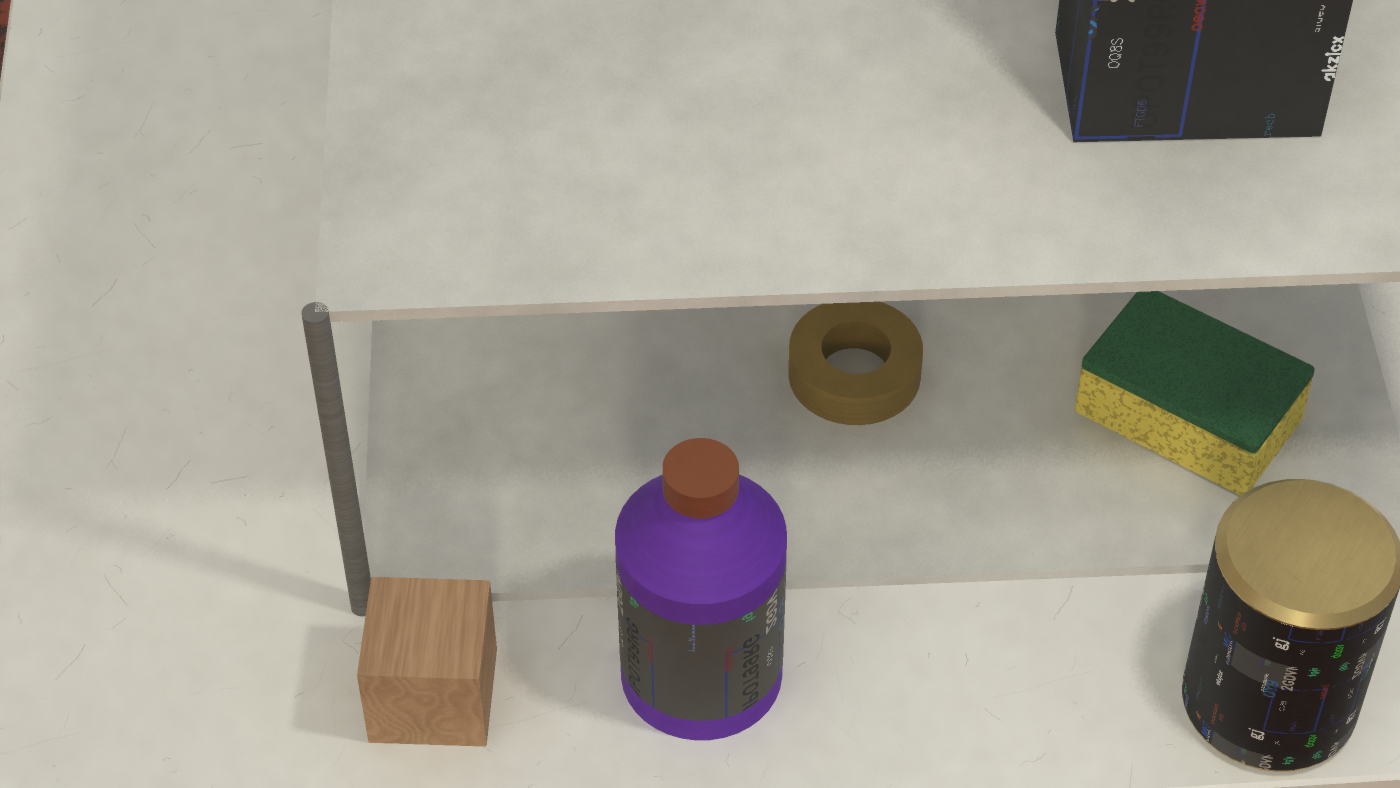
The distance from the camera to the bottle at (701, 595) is 42.9 inches.
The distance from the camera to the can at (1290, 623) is 42.3 inches.
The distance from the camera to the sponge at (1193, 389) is 48.5 inches.
